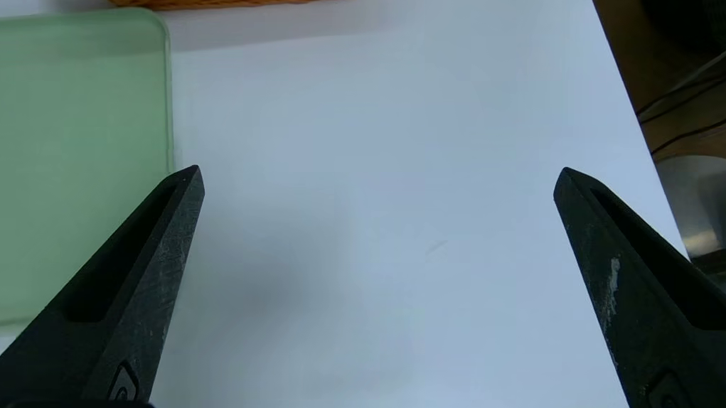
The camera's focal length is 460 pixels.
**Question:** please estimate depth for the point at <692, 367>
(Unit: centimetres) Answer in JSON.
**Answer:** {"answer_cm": 7.1}

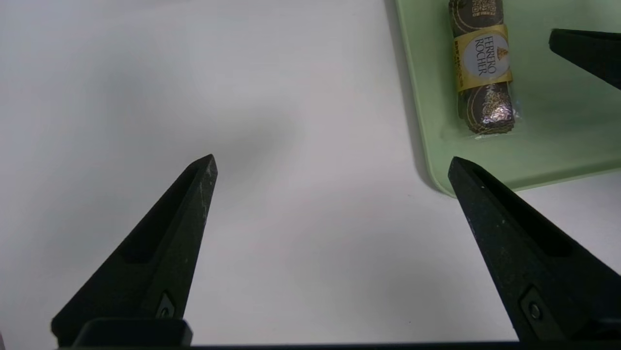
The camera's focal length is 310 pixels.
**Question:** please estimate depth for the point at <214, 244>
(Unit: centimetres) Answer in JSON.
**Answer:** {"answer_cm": 28.6}

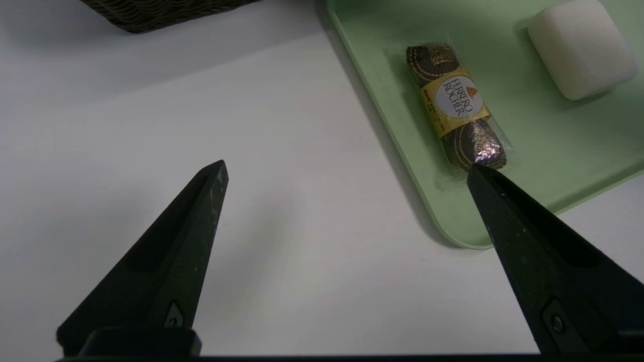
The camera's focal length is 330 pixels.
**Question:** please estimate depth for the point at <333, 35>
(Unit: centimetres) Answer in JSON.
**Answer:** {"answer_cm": 28.9}

